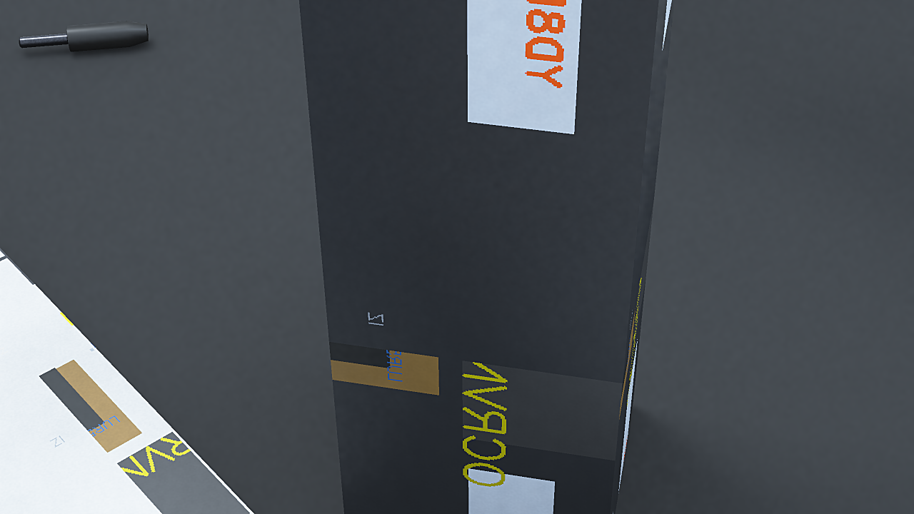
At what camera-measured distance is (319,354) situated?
0.436m

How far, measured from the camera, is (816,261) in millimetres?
466

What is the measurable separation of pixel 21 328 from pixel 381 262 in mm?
158

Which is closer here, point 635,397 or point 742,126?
point 635,397

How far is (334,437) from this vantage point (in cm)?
41.2

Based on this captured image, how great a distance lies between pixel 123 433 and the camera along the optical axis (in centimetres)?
39.8

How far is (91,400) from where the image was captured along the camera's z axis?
1.336 ft

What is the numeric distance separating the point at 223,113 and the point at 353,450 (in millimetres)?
202

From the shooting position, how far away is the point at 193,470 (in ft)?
1.273

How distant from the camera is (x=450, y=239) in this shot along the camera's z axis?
308mm

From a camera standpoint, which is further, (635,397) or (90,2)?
(90,2)

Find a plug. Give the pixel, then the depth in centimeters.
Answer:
(93,36), 55.0 centimeters

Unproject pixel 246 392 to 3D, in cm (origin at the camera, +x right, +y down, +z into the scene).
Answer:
(-5.9, 3.8, 42.5)

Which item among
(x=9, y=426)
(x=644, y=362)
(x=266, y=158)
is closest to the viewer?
(x=9, y=426)

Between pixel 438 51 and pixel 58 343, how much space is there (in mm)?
193

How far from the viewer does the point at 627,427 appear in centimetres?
39.7

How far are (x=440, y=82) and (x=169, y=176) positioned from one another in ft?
0.775

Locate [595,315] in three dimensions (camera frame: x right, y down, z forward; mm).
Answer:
(29, 12, 313)
